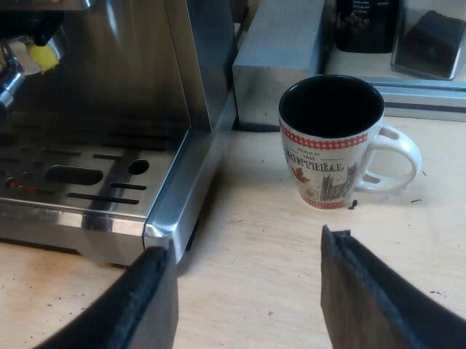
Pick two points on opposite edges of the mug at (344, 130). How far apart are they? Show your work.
True span ≈ 10.7 cm
Edges: (327, 75), (363, 190)
Span in pixels = √((363 − 327)² + (190 − 75)²) = 121 px
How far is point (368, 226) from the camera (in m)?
0.396
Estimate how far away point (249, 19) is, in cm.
57.8
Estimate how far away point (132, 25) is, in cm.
36.4
